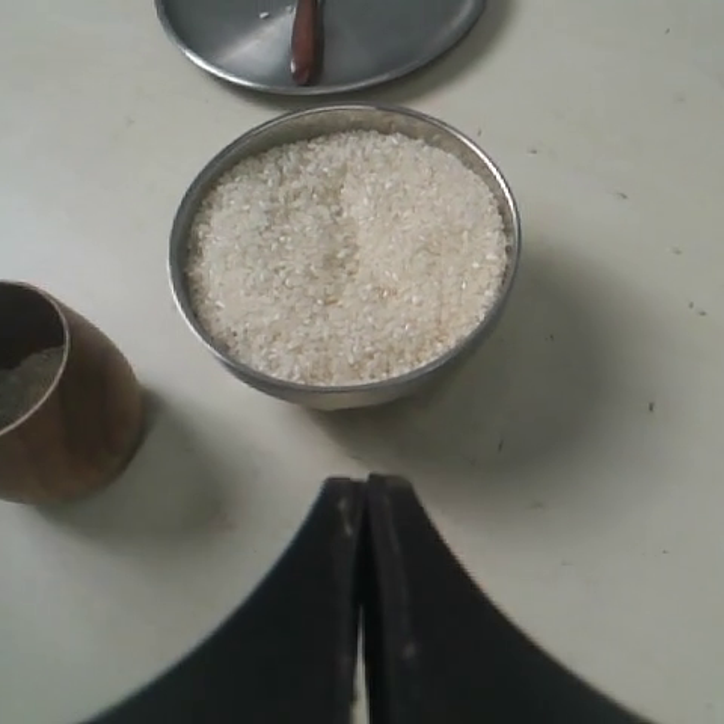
Prompt: Which one is less deep in the scene, the bowl at (359, 116) or the plate?
Response: That's the bowl.

Prompt: At what distance from the camera does the cup appear (m)? No need to be exact.
Response: That's 0.30 metres.

Prompt: Edge to edge, how wide is the bowl at (359, 116) (m)? No need to be exact.
Response: 0.13 metres, roughly.

